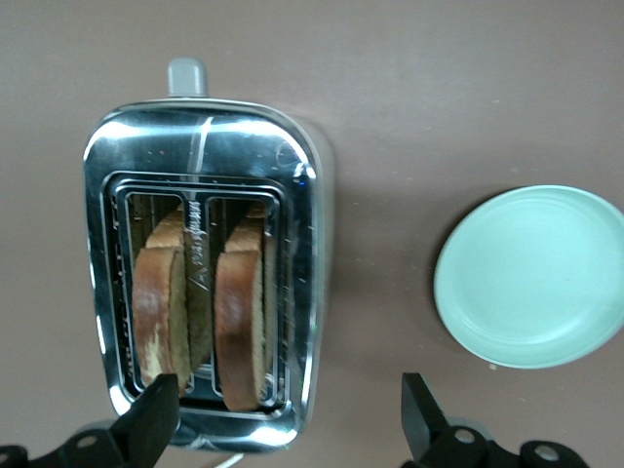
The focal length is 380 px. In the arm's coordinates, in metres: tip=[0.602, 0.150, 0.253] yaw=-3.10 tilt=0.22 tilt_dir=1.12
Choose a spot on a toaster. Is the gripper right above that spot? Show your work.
Toaster: at (187, 150)
Spot straight below the gripper: (311, 301)
Gap right in the image ≈ -0.069 m
Gap up in the image ≈ 0.095 m
Image right, in the arm's axes = (cos(yaw), sin(yaw)) = (cos(-3.10), sin(-3.10)) = (-0.999, -0.042)
Image up, in the arm's axes = (-sin(yaw), cos(yaw)) = (0.042, -0.999)
Move = gap right × image right + gap up × image up = -0.069 × (-0.999, -0.042) + 0.095 × (0.042, -0.999) = (0.073, -0.092) m
New position = tip + move = (0.602, 0.150) + (0.073, -0.092) = (0.675, 0.058) m
Distance to move = √(0.073² + (-0.092)²) = 0.117 m
Lined up (within 0.02 m)? 0.117 ≥ 0.02, so no
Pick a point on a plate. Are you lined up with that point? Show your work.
Plate: at (529, 278)
Spot straight below the gripper: (311, 301)
Gap right in the image ≈ 0.212 m
Gap up in the image ≈ -0.049 m, ignoring height (the point only appears above the landing spot because of the viewpoint)
Image right, in the arm's axes = (cos(yaw), sin(yaw)) = (cos(-3.10), sin(-3.10)) = (-0.999, -0.042)
Image up, in the arm's axes = (-sin(yaw), cos(yaw)) = (0.042, -0.999)
Move = gap right × image right + gap up × image up = 0.212 × (-0.999, -0.042) + (-0.049) × (0.042, -0.999) = (-0.214, 0.040) m
New position = tip + move = (0.602, 0.150) + (-0.214, 0.040) = (0.388, 0.190) m
Distance to move = √((-0.214)² + 0.040²) = 0.218 m
Lined up (within 0.02 m)? 0.218 ≥ 0.02, so no
